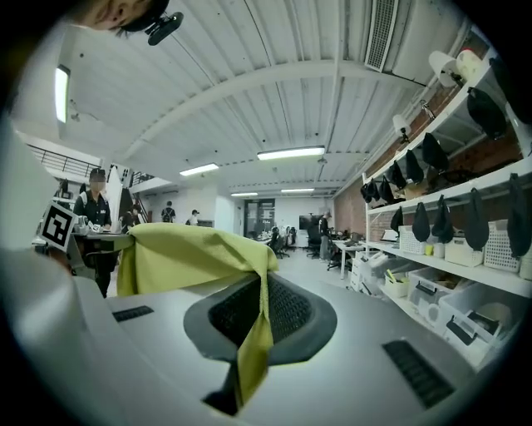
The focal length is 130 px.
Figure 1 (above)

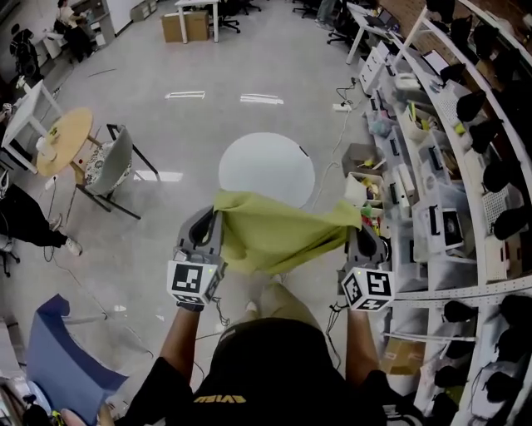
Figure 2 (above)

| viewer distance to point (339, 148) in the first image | 2.36 m |
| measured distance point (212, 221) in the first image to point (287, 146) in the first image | 3.73 m |
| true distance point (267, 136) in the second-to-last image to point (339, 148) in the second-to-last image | 1.59 m |
